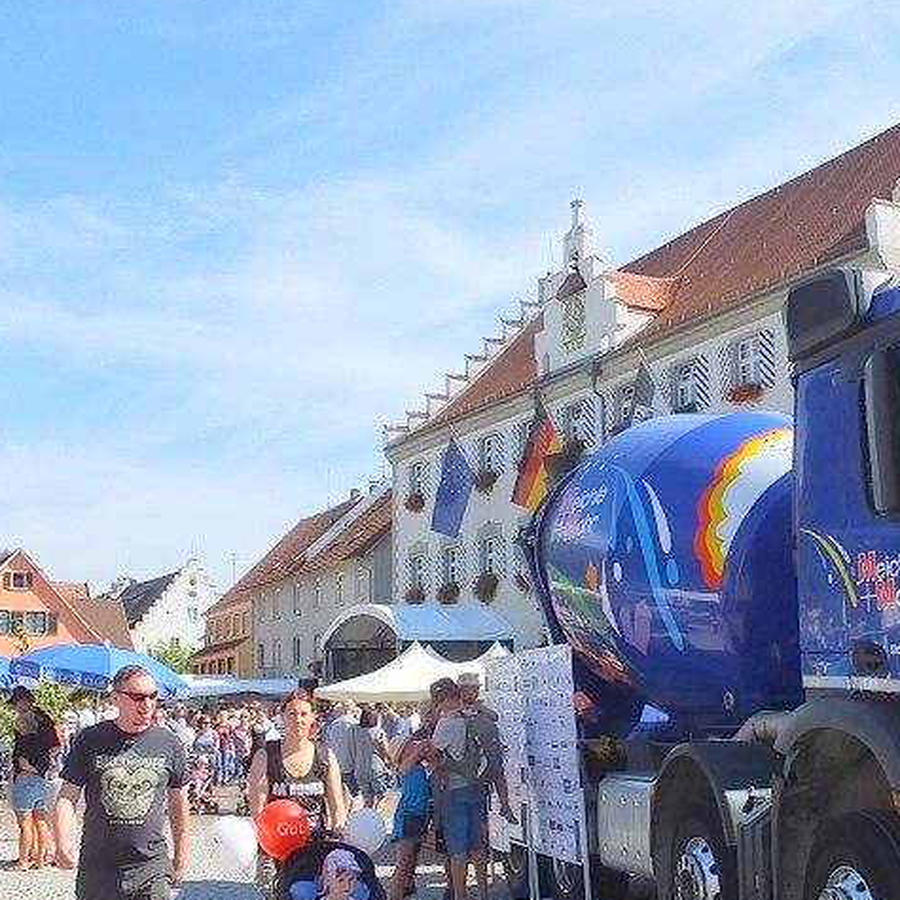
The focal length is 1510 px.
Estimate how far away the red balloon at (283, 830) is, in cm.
744.5
